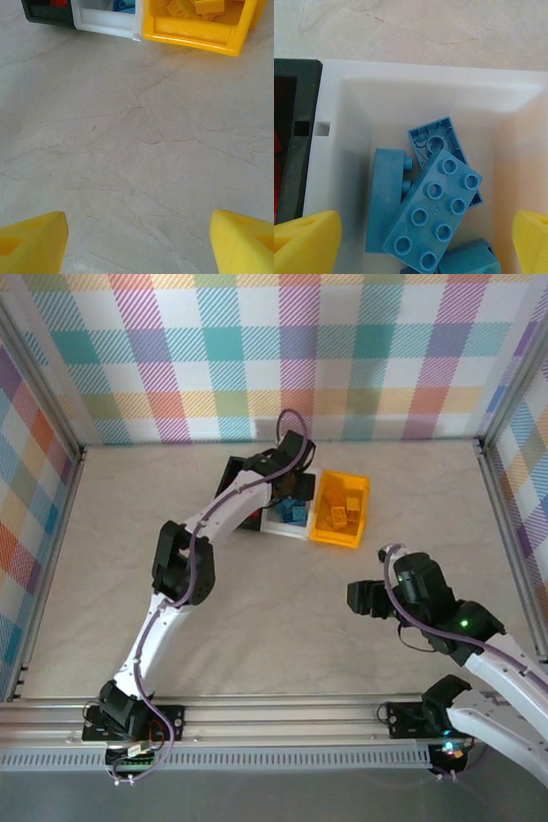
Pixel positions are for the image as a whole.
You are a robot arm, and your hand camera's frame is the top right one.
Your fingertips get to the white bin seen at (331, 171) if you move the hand 4.3 centimetres to the left, 1.5 centimetres up and 1.6 centimetres forward.
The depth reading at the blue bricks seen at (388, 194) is 14.2 centimetres.
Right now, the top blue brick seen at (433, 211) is 3.2 centimetres from the gripper tips.
